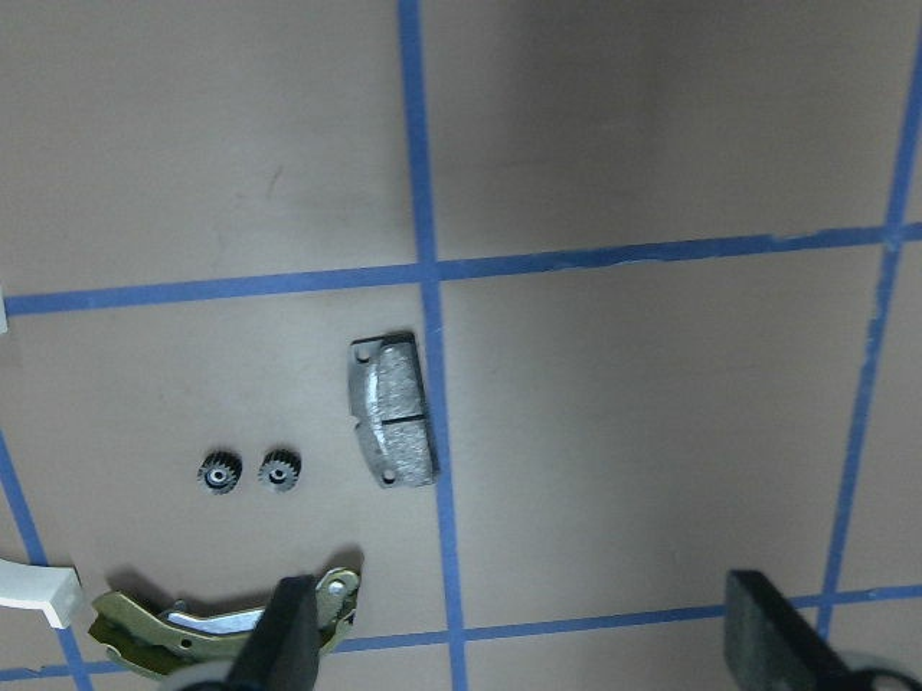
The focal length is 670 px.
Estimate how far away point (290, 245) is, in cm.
33.6
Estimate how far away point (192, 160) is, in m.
0.318
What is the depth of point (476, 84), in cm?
31.2
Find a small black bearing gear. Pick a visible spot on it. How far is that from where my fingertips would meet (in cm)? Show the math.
Where the fingertips would meet: pixel (516, 587), depth ≈ 16.0 cm
Small black bearing gear: pixel (219, 474), depth ≈ 37.4 cm
Forward = object depth − fingertip depth = 37.4 − 16.0 = 21.4 cm
Right of the fingertips ≈ -14.9 cm
Down from the fingertips ≈ 1.3 cm
Distance = √(forward² + right² + down²) = √(21.4² + (-14.9)² + 1.3²) = 26.1 cm
